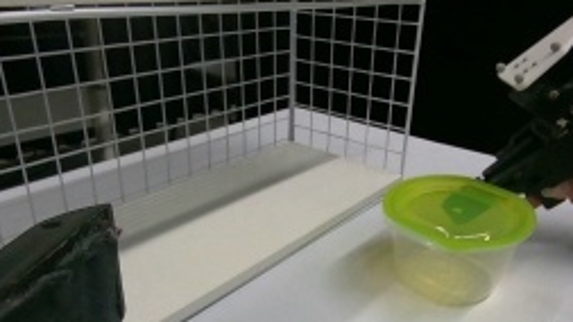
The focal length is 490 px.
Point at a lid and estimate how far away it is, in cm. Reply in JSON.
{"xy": [465, 214], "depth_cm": 38.4}
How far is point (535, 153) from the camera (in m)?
0.373
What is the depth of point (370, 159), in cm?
59.8
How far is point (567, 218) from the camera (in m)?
0.485
